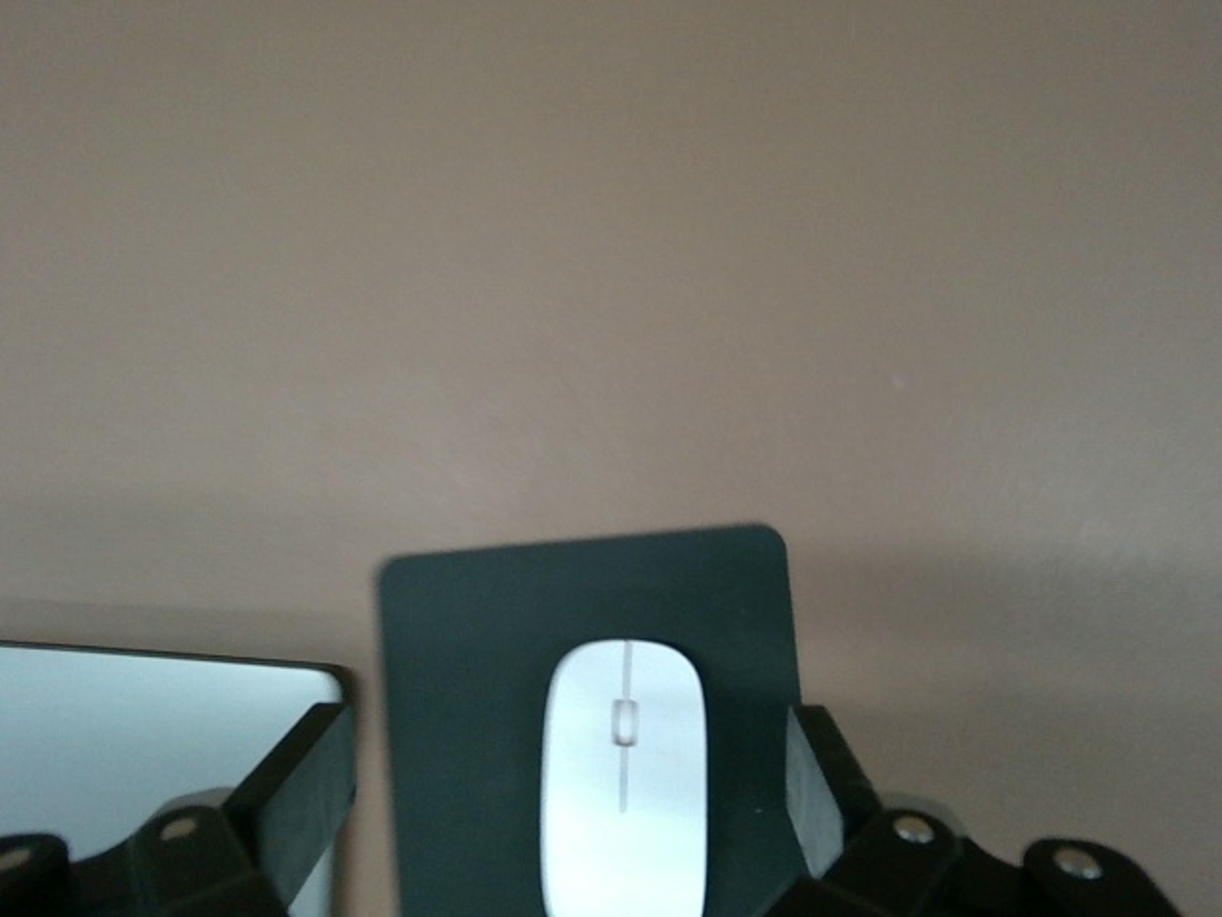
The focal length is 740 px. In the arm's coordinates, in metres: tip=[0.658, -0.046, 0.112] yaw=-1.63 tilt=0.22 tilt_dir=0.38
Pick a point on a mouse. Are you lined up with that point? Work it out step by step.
Mouse: at (625, 734)
Going straight down, the gripper lands at: (616, 671)
Gap right in the image ≈ 0.003 m
Gap up in the image ≈ -0.021 m
Image right, in the arm's axes = (cos(yaw), sin(yaw)) = (cos(-1.63), sin(-1.63)) = (-0.059, -0.998)
Image up, in the arm's axes = (-sin(yaw), cos(yaw)) = (0.998, -0.059)
Move = gap right × image right + gap up × image up = 0.003 × (-0.059, -0.998) + (-0.021) × (0.998, -0.059) = (-0.021, -0.002) m
New position = tip + move = (0.658, -0.046) + (-0.021, -0.002) = (0.637, -0.048) m
Length of the move = √((-0.021)² + (-0.002)²) = 0.021 m
Lined up (within 0.02 m)? 0.021 ≥ 0.02, so no
